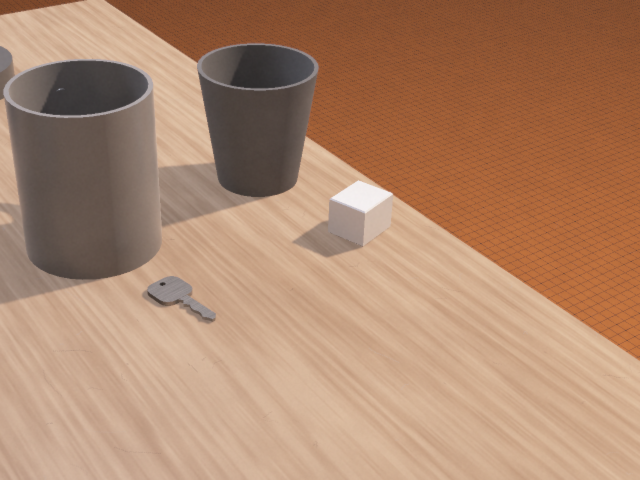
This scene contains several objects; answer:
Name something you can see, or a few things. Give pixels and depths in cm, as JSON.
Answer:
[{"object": "cup", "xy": [257, 118], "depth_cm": 69.8}, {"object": "key", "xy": [176, 294], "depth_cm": 62.9}]

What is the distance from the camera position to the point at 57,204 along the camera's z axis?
0.617 metres

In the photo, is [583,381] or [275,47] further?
[275,47]

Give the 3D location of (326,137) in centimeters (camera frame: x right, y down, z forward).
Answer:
(1.9, -30.1, 294.8)

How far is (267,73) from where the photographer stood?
76.3cm

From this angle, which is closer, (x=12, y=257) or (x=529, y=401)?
(x=529, y=401)

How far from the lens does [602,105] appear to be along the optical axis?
321.0 centimetres

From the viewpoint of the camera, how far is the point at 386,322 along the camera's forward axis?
2.025ft

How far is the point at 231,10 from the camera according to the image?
12.621 ft

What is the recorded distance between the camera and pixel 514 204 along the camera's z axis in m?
2.649

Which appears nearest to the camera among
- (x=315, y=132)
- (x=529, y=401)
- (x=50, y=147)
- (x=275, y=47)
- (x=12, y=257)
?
(x=529, y=401)

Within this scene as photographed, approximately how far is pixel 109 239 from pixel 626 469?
1.100 feet

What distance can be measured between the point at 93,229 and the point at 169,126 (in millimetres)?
230

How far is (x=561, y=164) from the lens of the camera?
2.853m

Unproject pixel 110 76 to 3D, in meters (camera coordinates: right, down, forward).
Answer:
(-0.138, -0.108, 0.663)

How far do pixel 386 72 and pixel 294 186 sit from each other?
268.4 cm

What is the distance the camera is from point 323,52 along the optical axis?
11.527 feet

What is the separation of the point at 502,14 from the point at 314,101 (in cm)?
113.8
